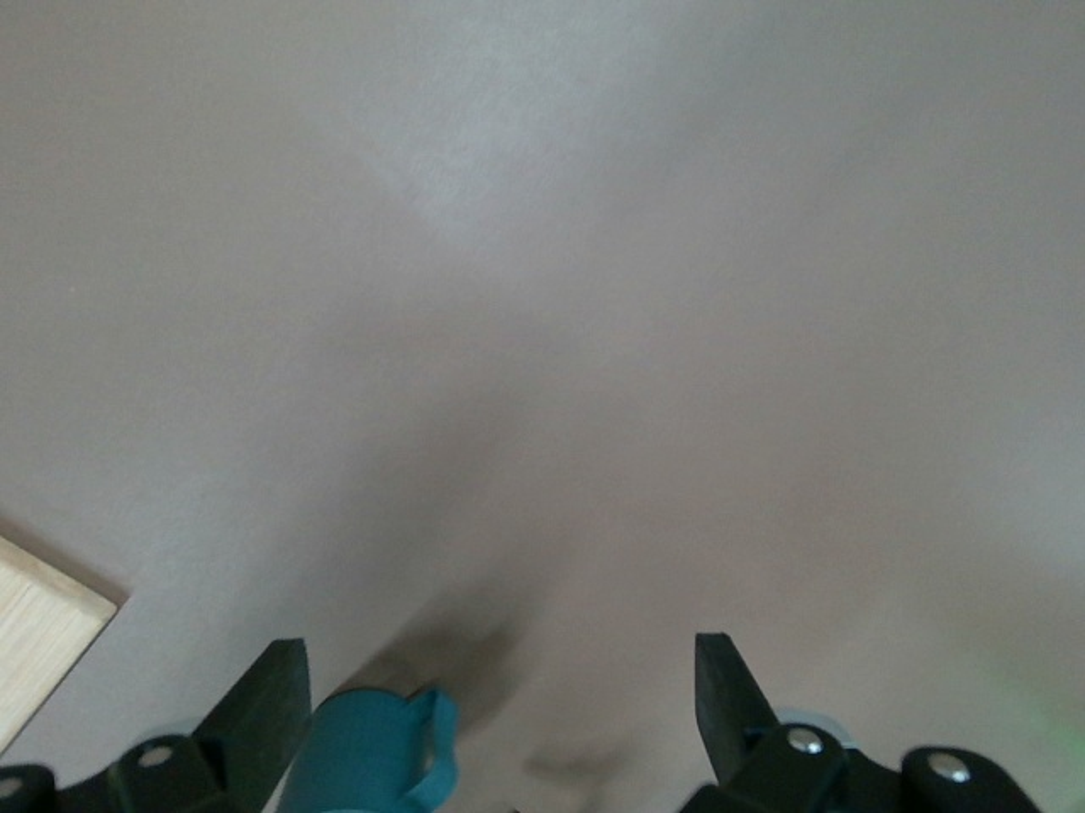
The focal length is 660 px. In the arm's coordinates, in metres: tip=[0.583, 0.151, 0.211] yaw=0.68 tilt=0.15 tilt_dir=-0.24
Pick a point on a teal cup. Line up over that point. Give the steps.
Teal cup: pixel (375, 754)
Where the gripper would land: (489, 431)
Offset right in the image ≈ -0.066 m
Offset up in the image ≈ -0.158 m
Image right, in the arm's axes = (cos(yaw), sin(yaw)) = (cos(0.68), sin(0.68)) = (0.778, 0.629)
Image up, in the arm's axes = (-sin(yaw), cos(yaw)) = (-0.629, 0.778)
Move = offset right · image right + offset up · image up = -0.066 · (0.778, 0.629) + (-0.158) · (-0.629, 0.778) = (0.048, -0.164) m
Target = tip + move = (0.583, 0.151) + (0.048, -0.164) = (0.631, -0.013) m
Length of the move = √(0.048² + (-0.164)²) = 0.171 m
Lined up before moving (within 0.02 m)? 0.171 ≥ 0.02, so no
